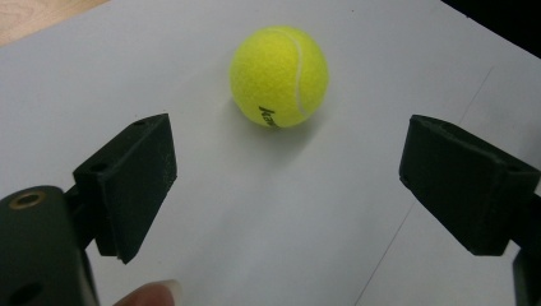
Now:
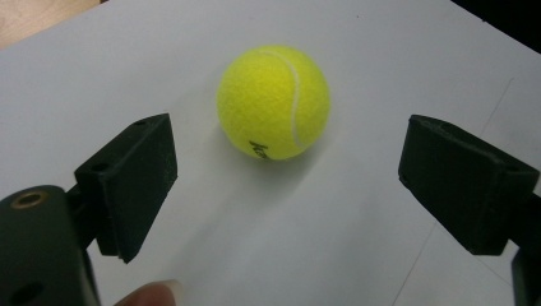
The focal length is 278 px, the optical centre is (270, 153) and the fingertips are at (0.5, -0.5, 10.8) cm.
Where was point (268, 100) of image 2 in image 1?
[276, 69]
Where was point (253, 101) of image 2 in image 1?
[263, 70]
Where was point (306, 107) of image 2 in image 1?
[308, 76]
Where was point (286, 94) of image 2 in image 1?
[291, 64]
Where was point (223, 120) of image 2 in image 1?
[236, 89]
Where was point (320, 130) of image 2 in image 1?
[320, 99]
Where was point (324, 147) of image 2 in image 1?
[325, 119]
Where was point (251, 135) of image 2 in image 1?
[261, 101]
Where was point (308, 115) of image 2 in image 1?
[309, 83]
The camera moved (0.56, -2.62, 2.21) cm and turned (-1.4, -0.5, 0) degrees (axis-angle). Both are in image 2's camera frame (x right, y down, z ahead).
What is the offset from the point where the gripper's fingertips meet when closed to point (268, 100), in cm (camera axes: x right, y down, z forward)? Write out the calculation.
In image 1: (276, 69)
Lens distortion: small
With the camera's turn undone = (276, 69) rotated by (1.4, 0.5, 0) degrees = (278, 62)
Parallax in y = 62 − 100 = -38 px
Pixels from centre = 62 − 153 = -91 px
Depth = (focal length × move down − pixels from centre × move ahead) / parallax = (278 × (-2.62) − (-91) × 2.21) / (-38) = (-728.36 − (-201.11)) / (-38) = -527.25 / (-38) = 13.9 cm
Right of the camera = (x − centre x) × depth / focal length = (268 − 270) × 13.9 / 278 = -0.1 cm
Down from the camera = (y − centre y) × depth / focal length = (100 − 153) × 13.9 / 278 = -2.7 cm
From the fingertips = (right, down, depth) − fingertips = (-0.1, -2.7, 13.9) − (0.5, -0.5, 10.8) = (-0.6, -2.2, 3.1) cm
Between the fingers? no
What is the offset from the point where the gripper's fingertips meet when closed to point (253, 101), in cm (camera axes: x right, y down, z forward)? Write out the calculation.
In image 1: (263, 70)
Lens distortion: small
With the camera's turn undone = (263, 70) rotated by (1.4, 0.5, 0) degrees = (265, 63)
Parallax in y = 63 − 101 = -38 px
Pixels from centre = 63 − 153 = -90 px
Depth = (focal length × move down − pixels from centre × move ahead) / parallax = (278 × (-2.62) − (-90) × 2.21) / (-38) = (-728.36 − (-198.9)) / (-38) = -529.46 / (-38) = 13.9 cm
Right of the camera = (x − centre x) × depth / focal length = (253 − 270) × 13.9 / 278 = -0.9 cm
Down from the camera = (y − centre y) × depth / focal length = (101 − 153) × 13.9 / 278 = -2.6 cm
From the fingertips = (right, down, depth) − fingertips = (-0.9, -2.6, 13.9) − (0.5, -0.5, 10.8) = (-1.4, -2.1, 3.1) cm
Between the fingers? no
